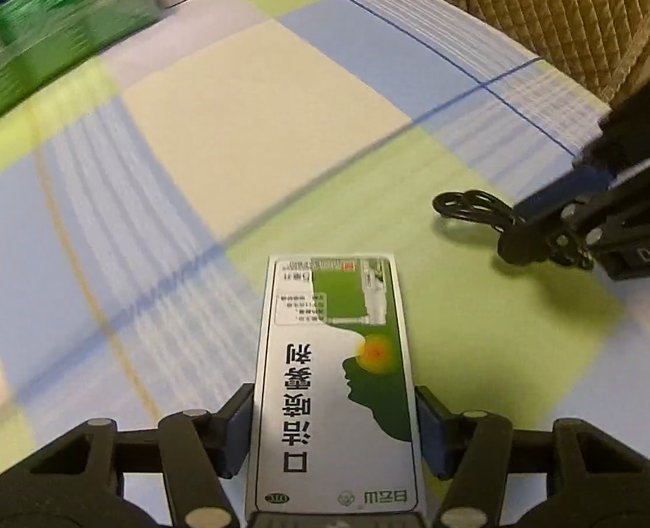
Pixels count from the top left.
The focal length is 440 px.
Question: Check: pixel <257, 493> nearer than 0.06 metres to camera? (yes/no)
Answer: No

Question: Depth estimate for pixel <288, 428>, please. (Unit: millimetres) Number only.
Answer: 126

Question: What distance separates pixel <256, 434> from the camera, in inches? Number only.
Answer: 4.9

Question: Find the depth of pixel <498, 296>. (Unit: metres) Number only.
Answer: 0.209

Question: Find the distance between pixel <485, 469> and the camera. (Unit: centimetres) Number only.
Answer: 7.2

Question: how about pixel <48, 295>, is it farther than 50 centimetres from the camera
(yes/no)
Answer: No

